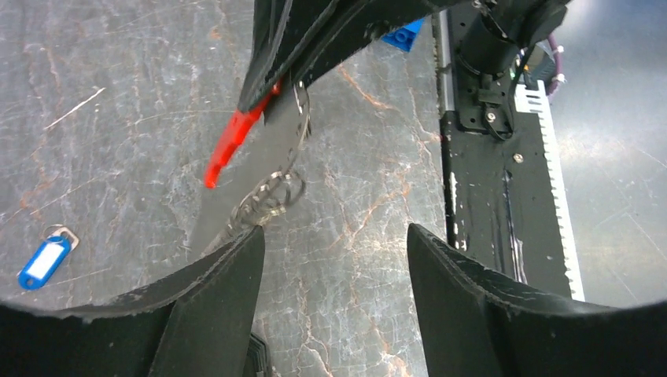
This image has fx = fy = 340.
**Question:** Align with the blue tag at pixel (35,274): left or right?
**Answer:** Left.

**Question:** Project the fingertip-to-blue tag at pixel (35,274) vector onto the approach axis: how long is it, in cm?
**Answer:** Around 4.9 centimeters.

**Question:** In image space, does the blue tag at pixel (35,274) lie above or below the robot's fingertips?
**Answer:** Below.

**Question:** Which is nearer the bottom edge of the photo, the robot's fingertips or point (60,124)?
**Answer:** The robot's fingertips.

